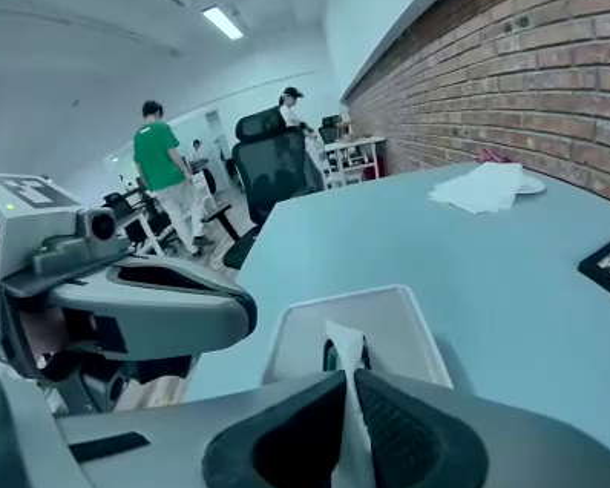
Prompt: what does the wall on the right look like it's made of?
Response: reddish-brown bricks

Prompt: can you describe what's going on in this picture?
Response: a gripper is pinching a white tissue sticking out of a pale box on a light blue-looking table. behind it is an office-like room with a black mesh chair, a brick wall and a few people, including one in a green shirt. some white sheets are lying further along the table.

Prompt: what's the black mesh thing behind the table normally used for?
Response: it's an office chair, so it's normally used for sitting on at a desk.

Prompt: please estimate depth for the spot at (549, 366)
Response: 0.11 meters

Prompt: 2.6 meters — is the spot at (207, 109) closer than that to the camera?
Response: no

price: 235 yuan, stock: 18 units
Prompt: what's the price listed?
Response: the listed price is 235 yuan.

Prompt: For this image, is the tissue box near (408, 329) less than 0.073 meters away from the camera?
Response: no

